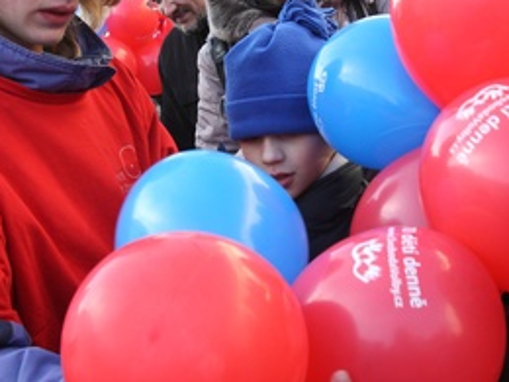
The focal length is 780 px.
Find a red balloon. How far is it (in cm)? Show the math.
Location: (185, 353)
Endpoints: (63, 335), (306, 369)
Size in the image = sqrt((306 - 63)^2 + (369 - 335)^2) = 245 px
Actual size ≈ 20.6 cm
Distance = focal length * actual size / size in the image = 780 * 20.6 / 245 = 65.6 cm
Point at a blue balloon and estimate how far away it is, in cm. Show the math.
Location: (216, 206)
Endpoints: (132, 189), (306, 228)
Size in the image = sqrt((306 - 132)^2 + (228 - 189)^2) = 178 px
Actual size ≈ 21.0 cm
Distance = focal length * actual size / size in the image = 780 * 21.0 / 178 = 92.0 cm
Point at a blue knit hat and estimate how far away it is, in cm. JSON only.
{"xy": [277, 71], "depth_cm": 119.2}
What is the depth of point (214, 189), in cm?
90.9
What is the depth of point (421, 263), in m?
0.78
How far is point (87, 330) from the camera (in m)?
0.66
